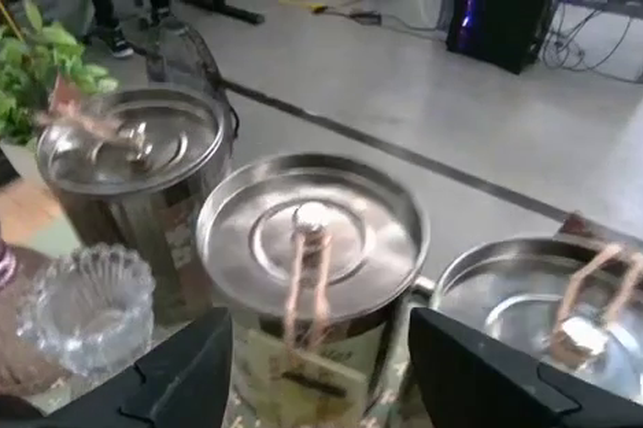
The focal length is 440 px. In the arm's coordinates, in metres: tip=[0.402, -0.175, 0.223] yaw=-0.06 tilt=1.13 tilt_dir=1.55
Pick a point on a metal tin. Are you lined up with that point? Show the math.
Metal tin: at (133, 185)
Going straight down, the gripper lands at: (332, 346)
Error right in the image ≈ -0.068 m
Error up in the image ≈ 0.067 m
Image right, in the arm's axes = (cos(yaw), sin(yaw)) = (cos(-0.06), sin(-0.06)) = (0.998, -0.060)
Image up, in the arm's axes = (-sin(yaw), cos(yaw)) = (0.060, 0.998)
Move = error right · image right + error up · image up = -0.068 · (0.998, -0.060) + 0.067 · (0.060, 0.998) = (-0.064, 0.071) m
Goal = tip + move = (0.402, -0.175) + (-0.064, 0.071) = (0.338, -0.104) m
Length of the move = √((-0.064)² + 0.071²) = 0.096 m
Lined up (within 0.02 m)? 0.096 ≥ 0.02, so no
